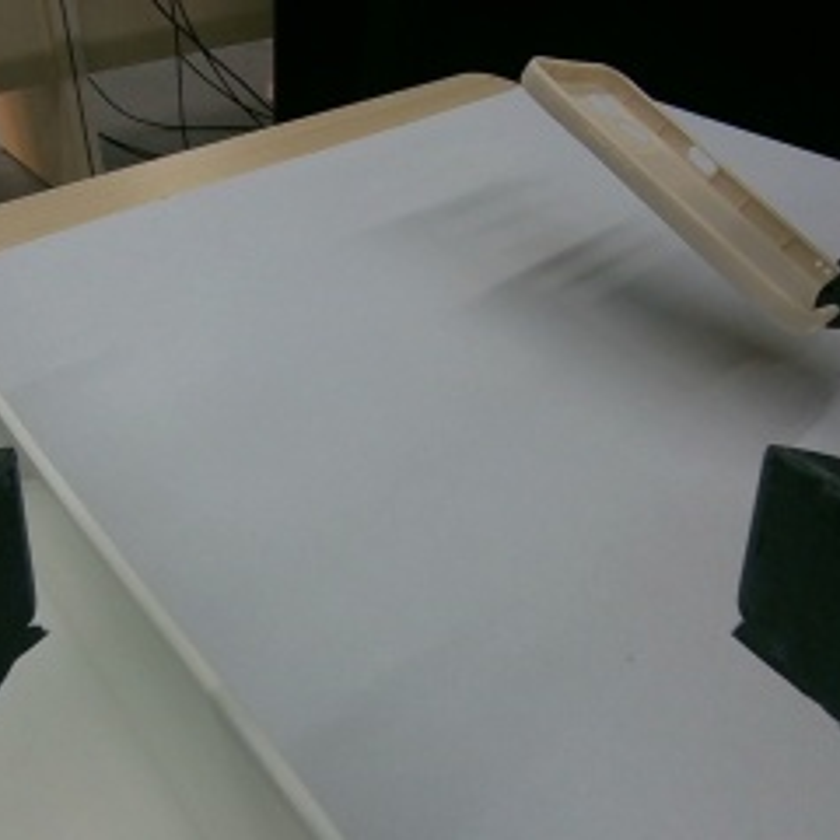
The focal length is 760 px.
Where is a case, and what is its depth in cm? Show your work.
Location: (677, 187)
Edges: (537, 56), (834, 317)
Span in the image = sqrt((834 - 537)**2 + (317 - 56)**2) = 395 px
Real span ~ 16.7 cm
Depth = focal length * real span / span in the image = 760 * 16.7 / 395 = 32.1 cm
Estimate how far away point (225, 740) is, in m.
0.13
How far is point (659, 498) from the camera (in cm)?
28.5
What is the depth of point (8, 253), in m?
0.41
